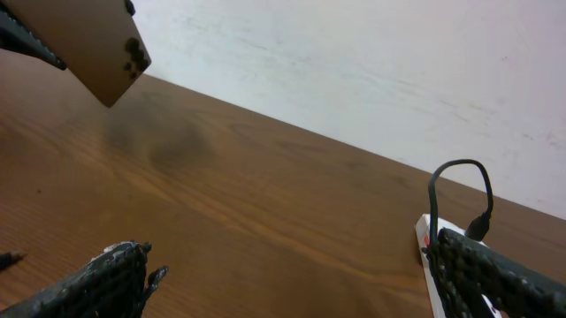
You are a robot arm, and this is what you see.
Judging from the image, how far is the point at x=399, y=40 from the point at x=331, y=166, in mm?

~260mm

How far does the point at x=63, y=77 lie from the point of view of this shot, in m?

~0.577m

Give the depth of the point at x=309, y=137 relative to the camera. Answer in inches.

~23.7in

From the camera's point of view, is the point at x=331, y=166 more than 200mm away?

yes

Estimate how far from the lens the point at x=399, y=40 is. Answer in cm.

~51.6cm

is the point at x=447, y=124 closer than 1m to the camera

yes

